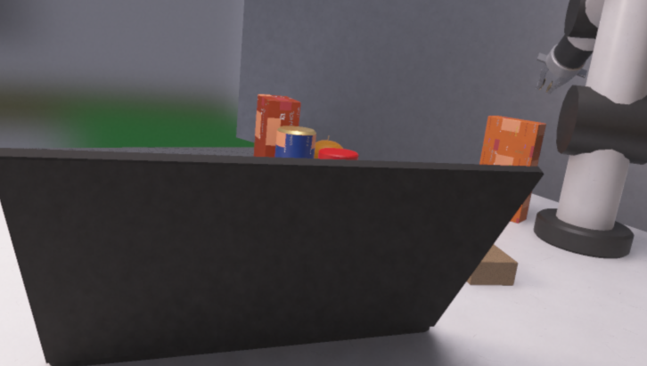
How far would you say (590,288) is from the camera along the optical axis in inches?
23.37

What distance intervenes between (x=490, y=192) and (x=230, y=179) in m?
0.176

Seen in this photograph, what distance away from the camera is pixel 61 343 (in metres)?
0.341

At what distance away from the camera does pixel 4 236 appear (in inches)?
22.68

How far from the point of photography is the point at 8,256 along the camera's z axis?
1.727ft

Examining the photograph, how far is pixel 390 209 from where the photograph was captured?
31.8 cm

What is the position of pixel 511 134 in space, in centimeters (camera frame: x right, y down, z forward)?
(32.0, -8.4, 81.9)

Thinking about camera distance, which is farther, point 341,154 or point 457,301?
point 341,154

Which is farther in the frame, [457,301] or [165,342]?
[457,301]

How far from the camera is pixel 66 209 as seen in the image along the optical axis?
0.844 ft

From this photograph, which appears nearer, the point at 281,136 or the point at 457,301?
the point at 457,301

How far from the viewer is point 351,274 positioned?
0.362 meters

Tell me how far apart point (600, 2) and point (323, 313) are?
0.770 metres

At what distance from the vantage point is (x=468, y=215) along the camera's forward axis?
0.341 m

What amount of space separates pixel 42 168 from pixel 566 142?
0.693m

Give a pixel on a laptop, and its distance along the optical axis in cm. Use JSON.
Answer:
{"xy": [241, 247], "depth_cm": 31.1}

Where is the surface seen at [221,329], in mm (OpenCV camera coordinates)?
(-78, 113, 376)

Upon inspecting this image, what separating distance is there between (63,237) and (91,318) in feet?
0.278
